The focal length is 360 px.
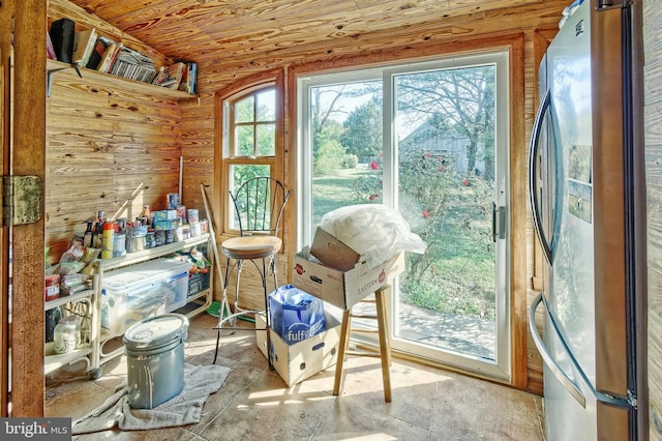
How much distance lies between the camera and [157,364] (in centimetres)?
186

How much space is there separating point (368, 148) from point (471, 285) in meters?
1.12

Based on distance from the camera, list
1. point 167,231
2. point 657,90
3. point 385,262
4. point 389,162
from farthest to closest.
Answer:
1. point 167,231
2. point 389,162
3. point 385,262
4. point 657,90

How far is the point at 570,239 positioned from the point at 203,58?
303 centimetres

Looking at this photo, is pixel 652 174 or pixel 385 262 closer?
pixel 652 174

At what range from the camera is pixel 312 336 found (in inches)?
85.8

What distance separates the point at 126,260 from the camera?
7.91 feet

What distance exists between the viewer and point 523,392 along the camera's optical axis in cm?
203

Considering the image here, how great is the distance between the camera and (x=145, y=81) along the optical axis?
273 cm

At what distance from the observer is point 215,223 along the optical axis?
10.2 feet

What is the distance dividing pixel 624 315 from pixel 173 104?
3.38m

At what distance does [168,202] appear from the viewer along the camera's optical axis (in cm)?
310

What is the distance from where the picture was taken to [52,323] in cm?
217

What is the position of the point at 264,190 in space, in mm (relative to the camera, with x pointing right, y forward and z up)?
(-541, 2889, 239)

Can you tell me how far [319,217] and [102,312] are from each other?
1.56 meters

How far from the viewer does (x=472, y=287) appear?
224cm

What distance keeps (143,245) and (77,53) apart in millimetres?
1315

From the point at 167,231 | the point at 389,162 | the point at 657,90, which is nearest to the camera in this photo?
the point at 657,90

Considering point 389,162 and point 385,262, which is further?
point 389,162

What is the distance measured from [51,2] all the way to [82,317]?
198 cm

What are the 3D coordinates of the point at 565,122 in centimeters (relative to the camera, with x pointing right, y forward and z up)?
(66, 100, 27)

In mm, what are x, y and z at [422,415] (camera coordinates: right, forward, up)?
(475, 1846, -1011)
